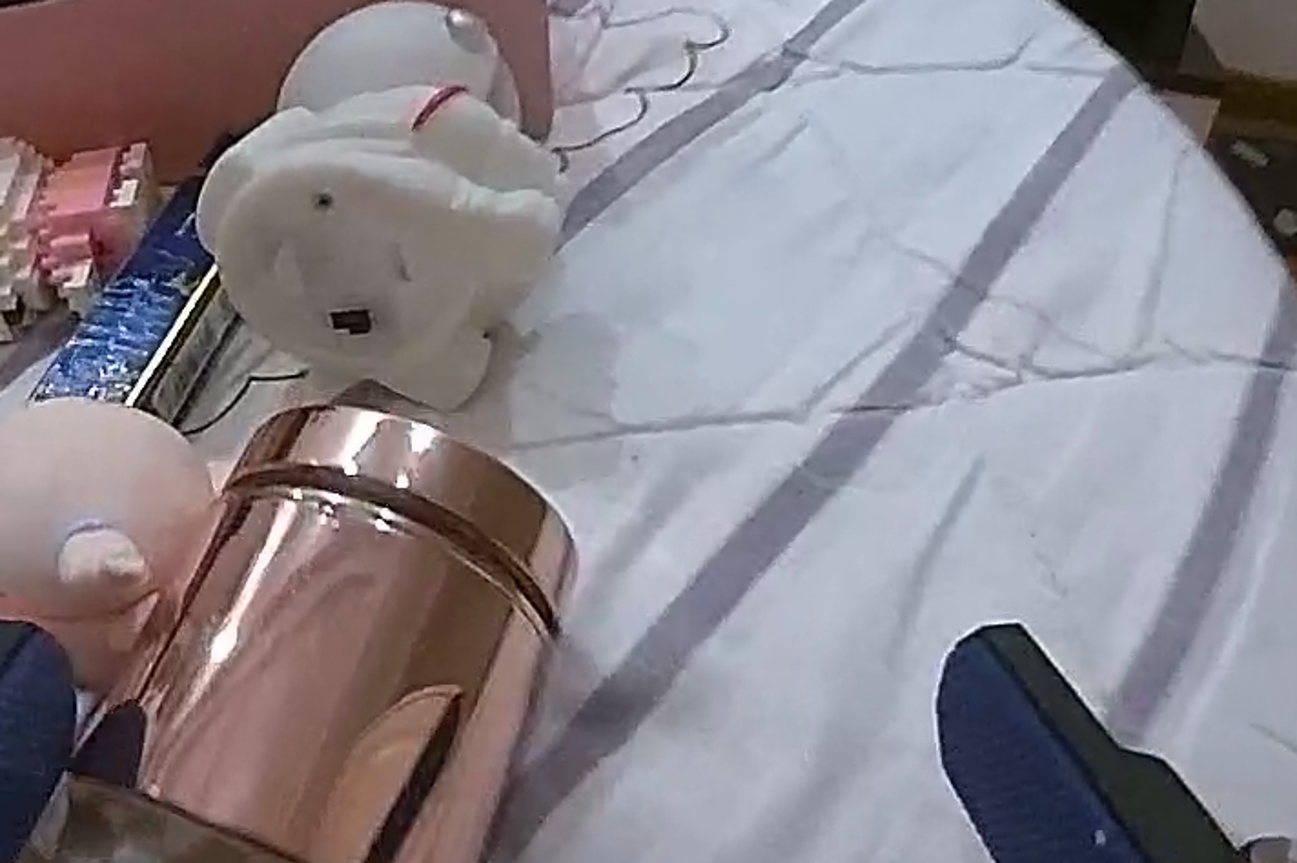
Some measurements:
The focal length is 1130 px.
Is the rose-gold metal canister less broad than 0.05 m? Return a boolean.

True

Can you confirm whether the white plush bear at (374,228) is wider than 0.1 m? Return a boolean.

False

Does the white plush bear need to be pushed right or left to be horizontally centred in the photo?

Right.

